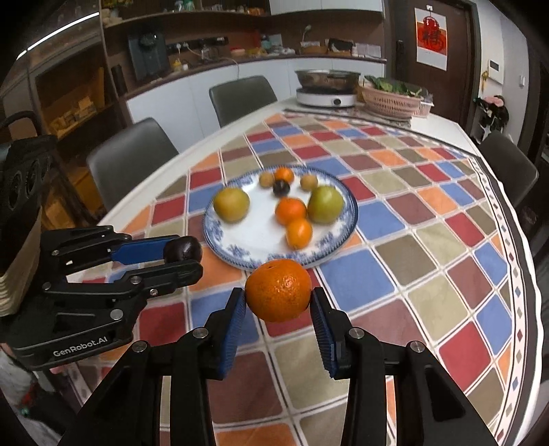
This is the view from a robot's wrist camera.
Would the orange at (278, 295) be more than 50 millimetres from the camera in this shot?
yes
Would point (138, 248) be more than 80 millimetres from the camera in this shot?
yes
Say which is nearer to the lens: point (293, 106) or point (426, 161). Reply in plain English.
Point (426, 161) sits closer.
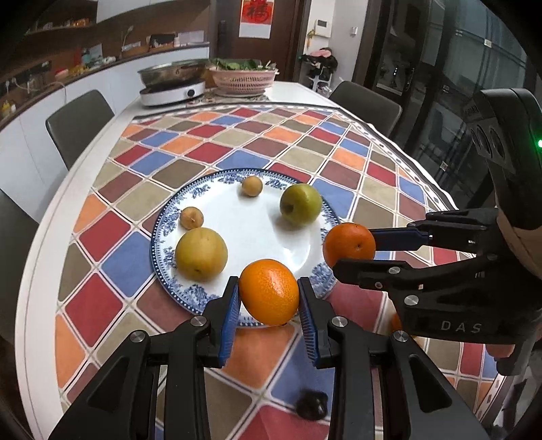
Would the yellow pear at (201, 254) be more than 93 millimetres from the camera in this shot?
yes
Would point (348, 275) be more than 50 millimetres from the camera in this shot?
yes
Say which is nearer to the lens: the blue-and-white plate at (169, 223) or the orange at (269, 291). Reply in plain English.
The orange sits closer.
